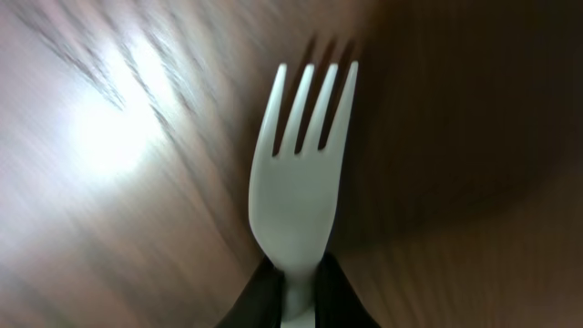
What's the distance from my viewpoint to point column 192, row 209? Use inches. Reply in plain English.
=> Point column 192, row 209 sits about 3.6 in away.
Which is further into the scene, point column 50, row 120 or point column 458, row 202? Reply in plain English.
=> Point column 458, row 202.
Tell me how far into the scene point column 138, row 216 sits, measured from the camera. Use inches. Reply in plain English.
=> Point column 138, row 216 sits about 3.5 in away.
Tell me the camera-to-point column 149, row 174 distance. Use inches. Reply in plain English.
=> Maybe 3.3 in.
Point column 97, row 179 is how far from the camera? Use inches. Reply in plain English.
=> It's 3.2 in away.
